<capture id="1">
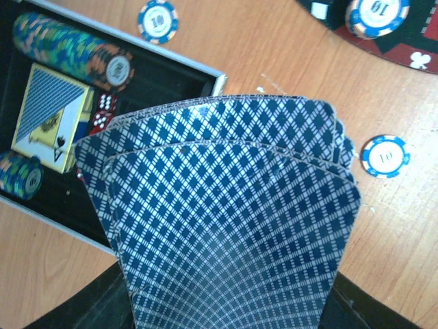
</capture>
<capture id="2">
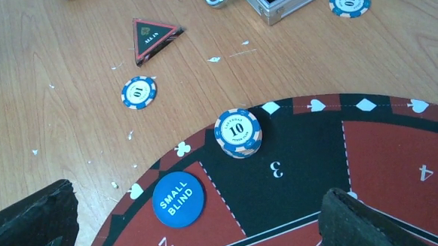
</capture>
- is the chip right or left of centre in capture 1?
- Right
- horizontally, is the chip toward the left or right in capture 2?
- Left
